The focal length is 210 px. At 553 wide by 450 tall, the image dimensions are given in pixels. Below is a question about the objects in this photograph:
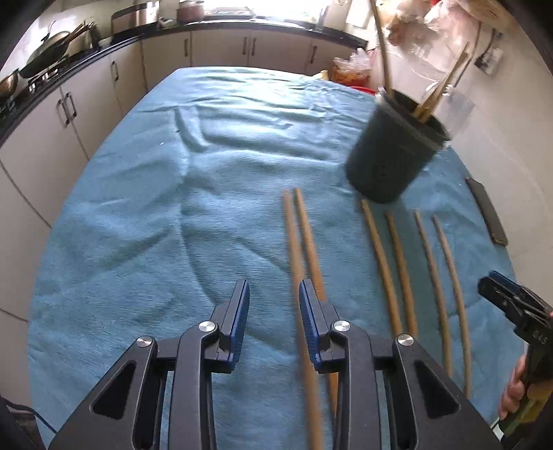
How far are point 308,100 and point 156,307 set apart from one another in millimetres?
355

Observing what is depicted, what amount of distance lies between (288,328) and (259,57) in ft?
4.654

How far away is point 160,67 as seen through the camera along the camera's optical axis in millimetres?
936

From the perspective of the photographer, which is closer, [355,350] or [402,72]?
[355,350]

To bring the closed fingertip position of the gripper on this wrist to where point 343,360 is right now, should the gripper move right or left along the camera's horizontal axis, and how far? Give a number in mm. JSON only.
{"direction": "right", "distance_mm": 24}

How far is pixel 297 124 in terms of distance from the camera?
255 mm

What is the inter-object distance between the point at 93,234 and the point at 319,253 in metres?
0.190

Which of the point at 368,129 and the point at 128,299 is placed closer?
the point at 128,299

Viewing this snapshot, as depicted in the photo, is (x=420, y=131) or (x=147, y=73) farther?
(x=147, y=73)

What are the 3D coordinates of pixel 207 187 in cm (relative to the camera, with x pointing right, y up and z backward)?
(-5.9, 3.8, -17.6)

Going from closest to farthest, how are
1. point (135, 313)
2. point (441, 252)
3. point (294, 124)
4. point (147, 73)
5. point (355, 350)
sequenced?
point (355, 350) < point (135, 313) < point (441, 252) < point (294, 124) < point (147, 73)

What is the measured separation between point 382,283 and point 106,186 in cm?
26.9

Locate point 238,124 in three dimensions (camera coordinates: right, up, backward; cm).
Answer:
(-4.5, 13.0, -23.4)

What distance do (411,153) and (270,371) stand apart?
0.643 ft

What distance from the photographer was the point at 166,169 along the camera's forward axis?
179mm

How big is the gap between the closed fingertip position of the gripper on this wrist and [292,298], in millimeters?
19

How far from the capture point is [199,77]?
313mm

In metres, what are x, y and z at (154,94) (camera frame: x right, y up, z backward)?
(-0.203, 0.229, -0.261)

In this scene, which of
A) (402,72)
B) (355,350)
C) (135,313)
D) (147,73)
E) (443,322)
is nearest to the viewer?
(355,350)

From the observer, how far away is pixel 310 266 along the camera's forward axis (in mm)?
155

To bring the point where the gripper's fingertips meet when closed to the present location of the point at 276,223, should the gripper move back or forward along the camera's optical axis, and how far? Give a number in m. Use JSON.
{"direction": "forward", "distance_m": 0.038}

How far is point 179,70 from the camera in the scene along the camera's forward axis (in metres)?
0.336

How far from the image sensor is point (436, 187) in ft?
0.830

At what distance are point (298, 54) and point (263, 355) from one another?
144.5cm

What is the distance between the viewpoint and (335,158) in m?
0.229

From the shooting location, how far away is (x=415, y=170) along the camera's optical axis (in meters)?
0.162

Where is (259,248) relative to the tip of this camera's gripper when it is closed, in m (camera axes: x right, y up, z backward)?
(-0.011, 0.022, -0.024)
